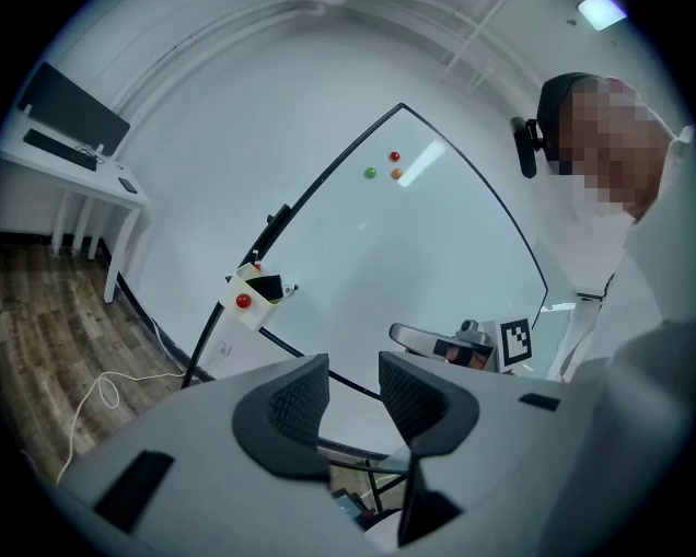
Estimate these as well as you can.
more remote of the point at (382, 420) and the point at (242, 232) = The point at (382, 420).
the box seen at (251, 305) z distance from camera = 32 cm.
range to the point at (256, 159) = 39 cm.
